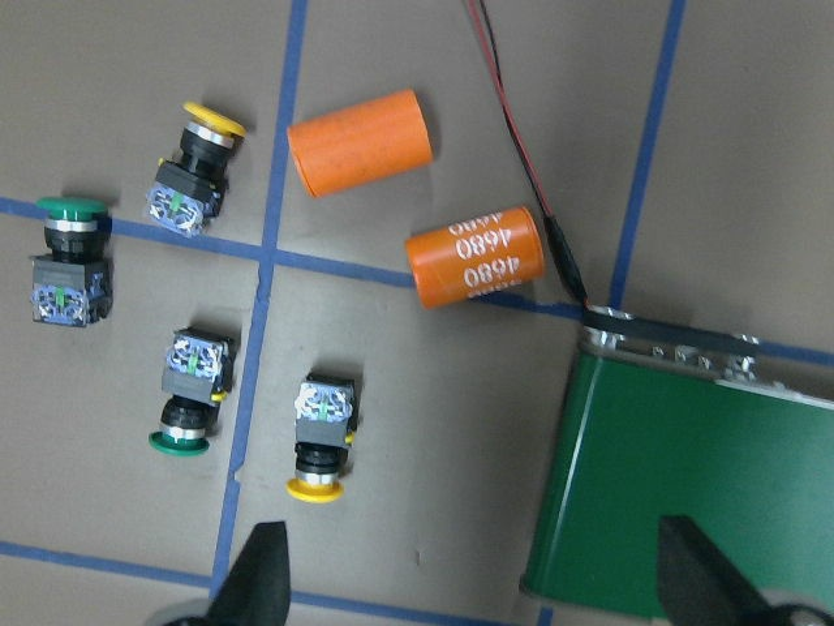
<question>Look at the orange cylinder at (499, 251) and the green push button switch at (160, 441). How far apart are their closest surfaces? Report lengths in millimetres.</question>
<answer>Approx. 173 millimeters</answer>
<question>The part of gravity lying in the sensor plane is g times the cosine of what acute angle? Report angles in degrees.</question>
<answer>Approx. 82°</answer>
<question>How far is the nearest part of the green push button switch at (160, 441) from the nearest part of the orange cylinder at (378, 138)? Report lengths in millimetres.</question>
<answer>Approx. 178 millimeters</answer>
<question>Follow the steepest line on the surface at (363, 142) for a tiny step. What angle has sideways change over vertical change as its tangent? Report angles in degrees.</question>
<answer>Approx. 90°</answer>
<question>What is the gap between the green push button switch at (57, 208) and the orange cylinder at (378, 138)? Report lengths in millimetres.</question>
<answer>Approx. 128 millimeters</answer>
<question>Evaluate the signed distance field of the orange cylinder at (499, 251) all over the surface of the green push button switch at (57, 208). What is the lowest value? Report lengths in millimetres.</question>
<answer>Approx. 193 millimeters</answer>
